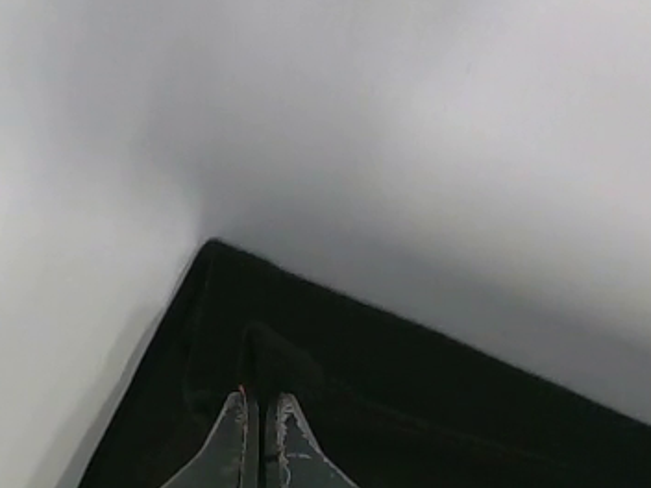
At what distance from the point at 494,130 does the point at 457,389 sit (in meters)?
0.085

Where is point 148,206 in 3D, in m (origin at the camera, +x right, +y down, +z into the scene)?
(-0.054, -0.011, 0.219)

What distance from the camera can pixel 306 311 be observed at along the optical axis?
232mm

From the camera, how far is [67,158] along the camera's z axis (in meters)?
0.212

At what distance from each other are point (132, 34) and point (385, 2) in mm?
71

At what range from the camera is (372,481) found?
0.245 m

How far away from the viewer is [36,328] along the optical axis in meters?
0.227

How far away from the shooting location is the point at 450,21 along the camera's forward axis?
212 mm

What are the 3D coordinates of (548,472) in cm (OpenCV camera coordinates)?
(7.9, 8.1, 25.4)

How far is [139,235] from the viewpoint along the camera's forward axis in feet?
0.727

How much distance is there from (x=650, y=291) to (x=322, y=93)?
0.420 feet

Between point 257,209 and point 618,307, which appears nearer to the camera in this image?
point 257,209

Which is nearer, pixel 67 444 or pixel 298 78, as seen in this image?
pixel 298 78

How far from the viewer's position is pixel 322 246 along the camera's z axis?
22.9 centimetres

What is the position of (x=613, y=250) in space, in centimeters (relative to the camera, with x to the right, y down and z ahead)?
(9.2, 0.3, 24.1)

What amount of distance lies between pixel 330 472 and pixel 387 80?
0.463ft

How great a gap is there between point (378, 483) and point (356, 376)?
4.1 cm

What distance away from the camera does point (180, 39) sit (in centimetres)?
20.5

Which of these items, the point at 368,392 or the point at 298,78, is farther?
the point at 368,392

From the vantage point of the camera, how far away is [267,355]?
0.754 feet
